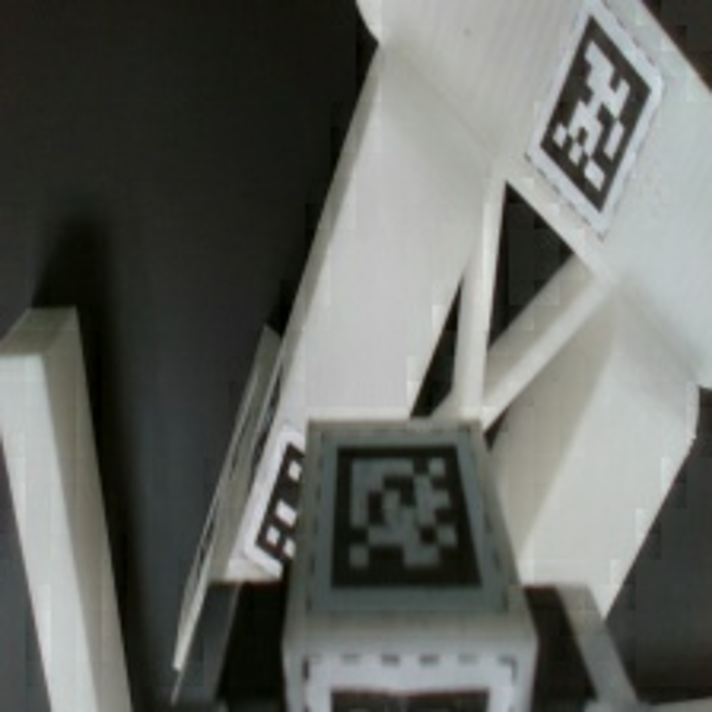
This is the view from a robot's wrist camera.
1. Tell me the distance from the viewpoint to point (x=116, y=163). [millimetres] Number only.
208
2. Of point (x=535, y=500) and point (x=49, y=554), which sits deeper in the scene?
point (x=49, y=554)
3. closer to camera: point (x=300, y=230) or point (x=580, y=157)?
point (x=580, y=157)
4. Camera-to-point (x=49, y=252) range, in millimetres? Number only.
214
